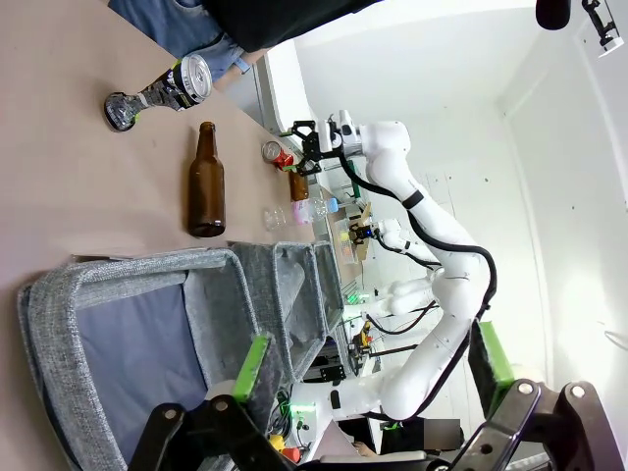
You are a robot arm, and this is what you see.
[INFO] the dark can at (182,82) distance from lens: 0.33 m
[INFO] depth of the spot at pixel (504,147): 3.08 m
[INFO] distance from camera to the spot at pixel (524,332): 2.99 m
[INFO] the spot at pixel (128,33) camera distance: 0.40 m
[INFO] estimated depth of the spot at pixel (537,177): 2.74 m
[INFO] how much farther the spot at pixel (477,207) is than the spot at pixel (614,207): 1.45 m
